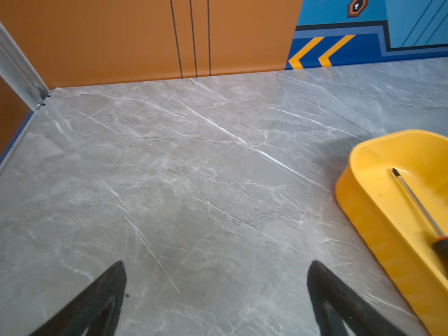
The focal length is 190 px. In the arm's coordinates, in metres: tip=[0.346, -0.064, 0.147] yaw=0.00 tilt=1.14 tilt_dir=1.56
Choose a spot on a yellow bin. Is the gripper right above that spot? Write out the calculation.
Yellow bin: at (440, 306)
Spot straight below the gripper: (217, 302)
Error right in the image ≈ 0.189 m
Error up in the image ≈ -0.009 m
Image right, in the arm's axes = (cos(yaw), sin(yaw)) = (cos(0.00), sin(0.00)) = (1.000, 0.000)
Image up, in the arm's axes = (-sin(yaw), cos(yaw)) = (0.000, 1.000)
Move = error right · image right + error up · image up = 0.189 · (1.000, 0.000) + (-0.009) · (0.000, 1.000) = (0.189, -0.009) m
Goal = tip + move = (0.346, -0.064) + (0.189, -0.009) = (0.535, -0.073) m
Distance to move = √(0.189² + (-0.009)²) = 0.189 m
Lined up (within 0.02 m)? 0.189 ≥ 0.02, so no
